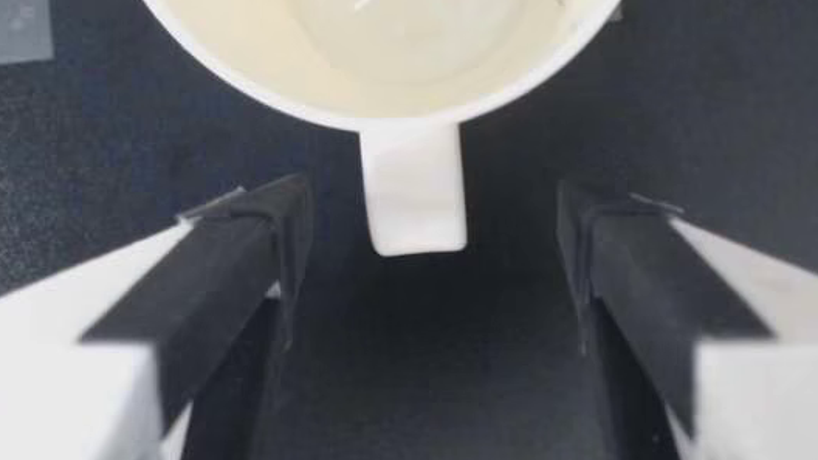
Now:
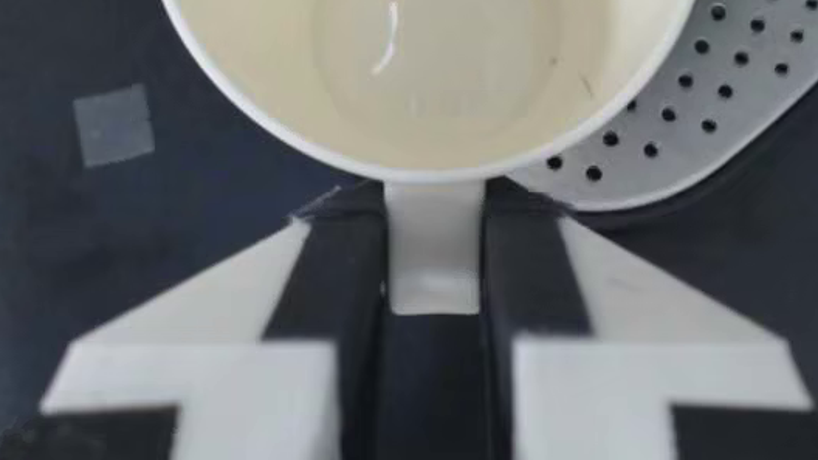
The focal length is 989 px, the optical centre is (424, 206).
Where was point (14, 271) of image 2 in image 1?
out of view
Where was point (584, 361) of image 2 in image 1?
moved
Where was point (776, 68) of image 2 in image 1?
out of view
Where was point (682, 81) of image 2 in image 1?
out of view
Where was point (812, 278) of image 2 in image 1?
out of view
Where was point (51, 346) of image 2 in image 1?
out of view
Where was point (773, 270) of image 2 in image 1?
out of view
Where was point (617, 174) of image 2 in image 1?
out of view
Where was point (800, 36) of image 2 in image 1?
out of view
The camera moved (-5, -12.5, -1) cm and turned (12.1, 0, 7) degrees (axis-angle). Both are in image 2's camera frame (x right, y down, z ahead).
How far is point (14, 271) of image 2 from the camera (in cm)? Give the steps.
Same point in image 1: out of view, so can't triangulate
Depth by eye ≈ 25.6 cm
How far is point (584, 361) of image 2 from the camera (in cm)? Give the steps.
Same point in image 1: it moved, so can't triangulate
Depth by eye ≈ 6.9 cm
